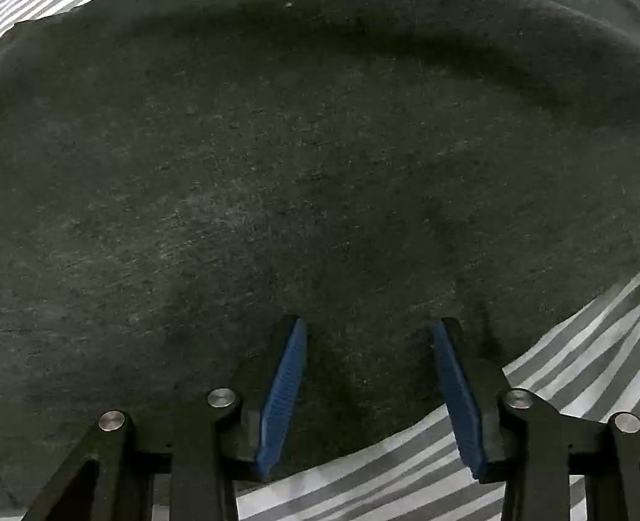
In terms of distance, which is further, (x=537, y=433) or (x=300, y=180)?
(x=300, y=180)

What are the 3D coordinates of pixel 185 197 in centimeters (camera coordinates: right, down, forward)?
(-4.5, -2.0, 12.0)

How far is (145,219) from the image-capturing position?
0.119 m

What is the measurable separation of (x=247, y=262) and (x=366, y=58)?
0.087 meters

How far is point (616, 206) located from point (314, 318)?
0.419 feet

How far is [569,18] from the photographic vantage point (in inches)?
4.52

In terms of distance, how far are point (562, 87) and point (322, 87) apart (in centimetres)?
10.3

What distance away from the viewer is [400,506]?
0.105 meters

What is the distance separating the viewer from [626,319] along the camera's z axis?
11.5cm

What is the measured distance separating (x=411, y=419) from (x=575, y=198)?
4.00 inches

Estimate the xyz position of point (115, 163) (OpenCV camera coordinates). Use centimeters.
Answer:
(-7.8, -3.4, 12.3)

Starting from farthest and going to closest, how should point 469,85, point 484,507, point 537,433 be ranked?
point 469,85 → point 484,507 → point 537,433

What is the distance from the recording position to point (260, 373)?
0.088m

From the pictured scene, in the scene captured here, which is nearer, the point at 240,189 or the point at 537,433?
the point at 537,433

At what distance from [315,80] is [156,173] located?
0.217 ft

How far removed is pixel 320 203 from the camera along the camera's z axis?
0.392ft

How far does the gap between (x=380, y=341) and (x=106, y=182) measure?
0.111m

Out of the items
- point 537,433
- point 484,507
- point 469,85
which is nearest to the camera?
point 537,433

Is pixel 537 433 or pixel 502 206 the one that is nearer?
pixel 537 433

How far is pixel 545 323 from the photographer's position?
0.113 m

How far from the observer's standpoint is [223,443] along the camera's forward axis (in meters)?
0.069

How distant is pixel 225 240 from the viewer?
11.7 centimetres

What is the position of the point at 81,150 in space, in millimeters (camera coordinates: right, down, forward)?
(-97, -40, 124)
